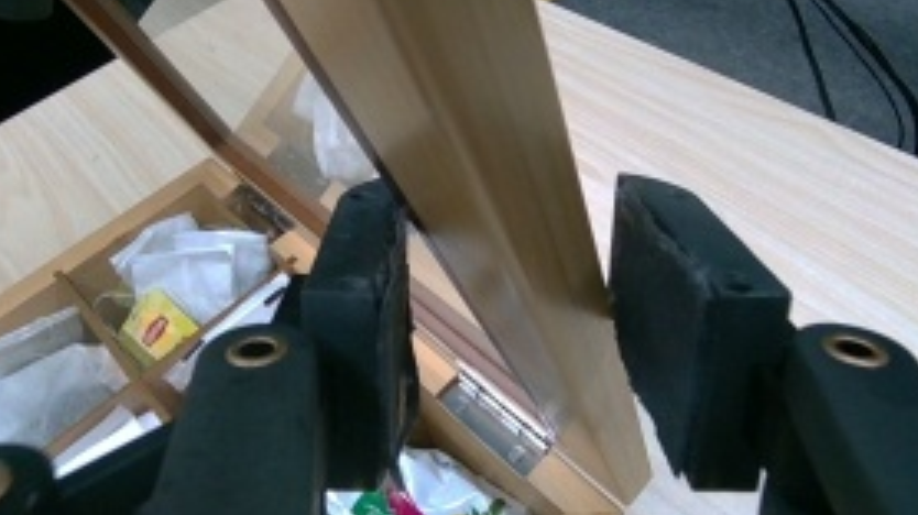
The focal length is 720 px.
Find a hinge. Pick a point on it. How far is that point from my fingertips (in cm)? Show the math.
Where the fingertips would meet: at (504, 225), depth ≈ 11.2 cm
Hinge: at (470, 397), depth ≈ 23.4 cm
Ahead = object depth − fingertip depth = 23.4 − 11.2 = 12.2 cm
Right of the fingertips ≈ -0.1 cm
Down from the fingertips ≈ 6.3 cm
Total distance = √(ahead² + right² + down²) = √(12.2² + (-0.1)² + 6.3²) = 13.7 cm
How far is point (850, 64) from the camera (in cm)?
136.9
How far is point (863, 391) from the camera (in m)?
0.06
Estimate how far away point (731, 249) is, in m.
0.08
